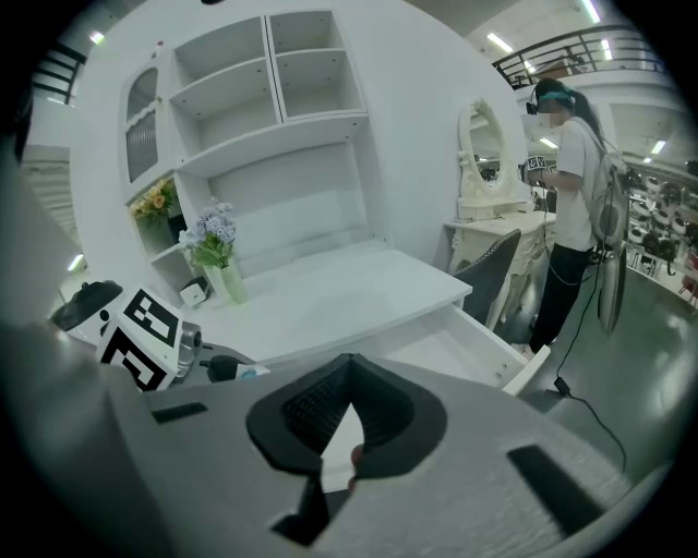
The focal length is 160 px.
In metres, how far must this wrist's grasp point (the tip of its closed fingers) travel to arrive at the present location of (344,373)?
0.017

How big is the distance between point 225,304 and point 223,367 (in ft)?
1.424

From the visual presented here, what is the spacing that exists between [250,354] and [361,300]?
0.257 m

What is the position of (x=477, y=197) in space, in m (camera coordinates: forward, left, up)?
(0.881, -0.834, 0.506)

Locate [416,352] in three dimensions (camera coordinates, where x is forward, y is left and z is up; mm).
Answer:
(353, -152, -188)

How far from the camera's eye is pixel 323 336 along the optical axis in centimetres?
28.7

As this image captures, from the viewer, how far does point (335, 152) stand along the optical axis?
66.5cm

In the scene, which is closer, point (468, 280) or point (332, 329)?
point (332, 329)

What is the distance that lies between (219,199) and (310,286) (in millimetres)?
631

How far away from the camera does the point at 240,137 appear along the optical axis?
1.207 feet

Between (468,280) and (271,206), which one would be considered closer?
(468,280)

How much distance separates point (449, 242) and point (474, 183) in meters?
0.444

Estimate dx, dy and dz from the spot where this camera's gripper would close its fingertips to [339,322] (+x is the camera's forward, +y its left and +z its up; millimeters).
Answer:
(210, 18, -44)

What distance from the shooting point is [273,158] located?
0.608 meters

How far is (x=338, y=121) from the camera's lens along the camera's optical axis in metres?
0.448

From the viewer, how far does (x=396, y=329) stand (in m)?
0.434

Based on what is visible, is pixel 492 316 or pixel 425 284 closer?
pixel 425 284

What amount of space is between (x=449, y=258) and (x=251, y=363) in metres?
1.235

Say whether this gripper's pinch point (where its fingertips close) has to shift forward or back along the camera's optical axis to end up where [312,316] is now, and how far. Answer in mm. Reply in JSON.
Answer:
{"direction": "forward", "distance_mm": 240}

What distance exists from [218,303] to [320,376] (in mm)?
633

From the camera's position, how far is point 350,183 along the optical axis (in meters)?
0.737

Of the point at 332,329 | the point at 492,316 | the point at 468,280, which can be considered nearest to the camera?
the point at 332,329

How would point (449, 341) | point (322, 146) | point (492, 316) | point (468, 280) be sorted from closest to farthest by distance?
1. point (449, 341)
2. point (468, 280)
3. point (322, 146)
4. point (492, 316)

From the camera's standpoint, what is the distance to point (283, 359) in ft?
0.846

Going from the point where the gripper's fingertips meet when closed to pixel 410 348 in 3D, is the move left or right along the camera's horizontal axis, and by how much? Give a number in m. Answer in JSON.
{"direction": "right", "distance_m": 0.150}

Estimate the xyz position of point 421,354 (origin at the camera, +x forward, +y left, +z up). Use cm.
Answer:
(34.3, -16.2, -19.1)

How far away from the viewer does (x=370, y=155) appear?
0.546 meters
